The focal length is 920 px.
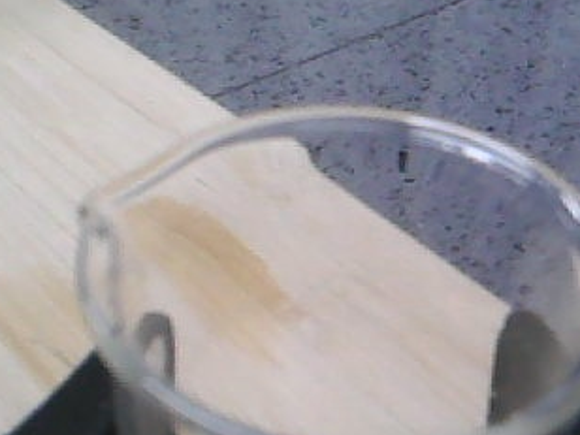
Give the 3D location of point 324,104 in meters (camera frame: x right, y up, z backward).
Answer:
(0.010, 0.032, -0.256)

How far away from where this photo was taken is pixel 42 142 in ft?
0.681

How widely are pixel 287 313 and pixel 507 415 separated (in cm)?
2.9

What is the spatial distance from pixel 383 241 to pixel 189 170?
0.089ft

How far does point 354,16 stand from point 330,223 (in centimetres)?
19.4

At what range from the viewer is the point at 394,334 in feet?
0.366

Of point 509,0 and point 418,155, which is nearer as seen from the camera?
point 418,155

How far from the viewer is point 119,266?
0.092 metres

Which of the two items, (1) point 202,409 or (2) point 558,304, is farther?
(2) point 558,304

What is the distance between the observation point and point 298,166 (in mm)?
125

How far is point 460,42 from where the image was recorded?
28.8 centimetres

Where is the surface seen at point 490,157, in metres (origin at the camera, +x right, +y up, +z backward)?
(0.026, 0.008, -0.120)

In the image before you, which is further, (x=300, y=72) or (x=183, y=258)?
(x=300, y=72)

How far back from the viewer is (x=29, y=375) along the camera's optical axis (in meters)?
0.154

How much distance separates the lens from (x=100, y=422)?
9.1cm

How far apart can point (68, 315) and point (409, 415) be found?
0.078 m

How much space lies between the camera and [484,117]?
0.252 meters

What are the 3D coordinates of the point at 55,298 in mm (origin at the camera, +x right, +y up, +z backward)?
(-41, -14, -168)

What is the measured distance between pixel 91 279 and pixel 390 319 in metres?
0.041

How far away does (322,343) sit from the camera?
0.360 ft

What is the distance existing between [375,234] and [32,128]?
0.115 m

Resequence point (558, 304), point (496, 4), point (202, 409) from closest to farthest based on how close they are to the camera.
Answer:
point (202, 409) → point (558, 304) → point (496, 4)

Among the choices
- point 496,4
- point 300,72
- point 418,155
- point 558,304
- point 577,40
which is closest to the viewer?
point 558,304
